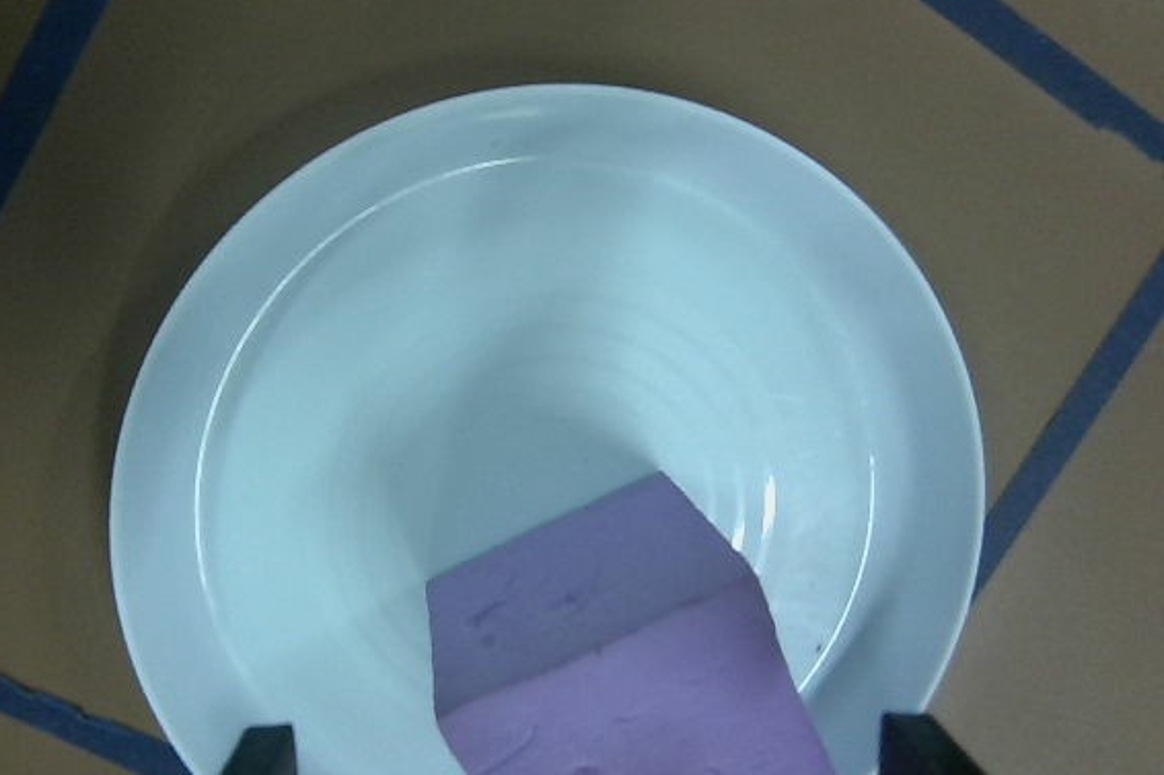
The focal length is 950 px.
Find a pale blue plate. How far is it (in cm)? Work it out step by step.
Pixel: (548, 482)
Opposite edges: (117, 601), (960, 353)
Size in the image = √((960 - 117)² + (601 - 353)²) = 879 px
Actual size ≈ 18.7 cm
Depth = focal length · actual size / size in the image = 950 · 18.7 / 879 = 20.2 cm
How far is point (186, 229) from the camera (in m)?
0.20
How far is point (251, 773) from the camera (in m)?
0.13
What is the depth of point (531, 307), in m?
0.20
